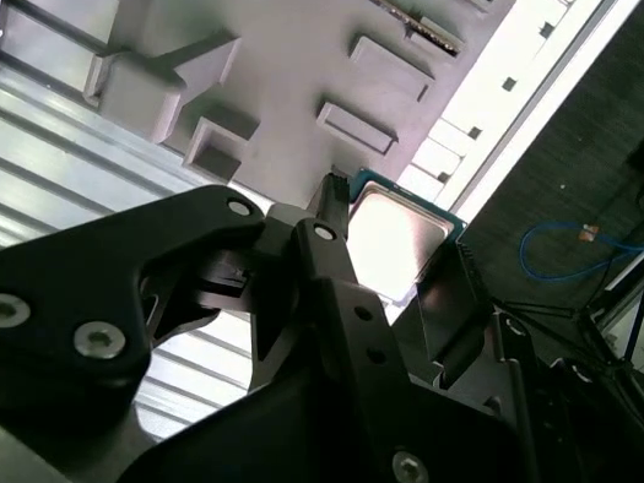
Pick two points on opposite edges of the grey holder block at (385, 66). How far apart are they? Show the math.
Actual size: about 5.5 cm
Endpoints: (354, 47), (425, 91)
Size in pixels = sqrt((425 - 354)^2 + (91 - 47)^2) = 84 px
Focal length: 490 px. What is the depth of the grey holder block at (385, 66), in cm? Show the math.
Depth = focal length * actual size / size in pixels = 490 * 5.5 / 84 = 32.1 cm
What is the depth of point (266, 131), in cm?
34.9
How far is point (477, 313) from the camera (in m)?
0.13
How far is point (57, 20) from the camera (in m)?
0.32
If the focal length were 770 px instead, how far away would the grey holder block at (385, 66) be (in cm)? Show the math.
Depth = focal length * actual size / size in pixels = 770 * 5.5 / 84 = 50.4 cm
